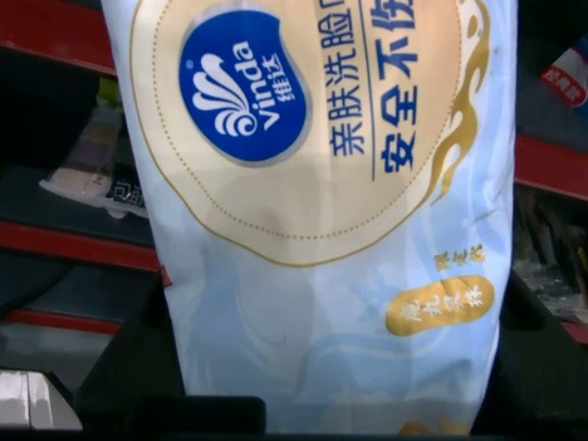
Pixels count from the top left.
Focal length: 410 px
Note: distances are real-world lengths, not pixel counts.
point-to-point distance point (53, 290)–point (48, 307): 1.5 inches
point (543, 266) observed depth: 31.8 inches
which farther point (38, 279) or point (94, 58): point (38, 279)
distance from camera to point (54, 182): 24.7 inches
deeper of point (74, 234) and point (48, 307): point (48, 307)
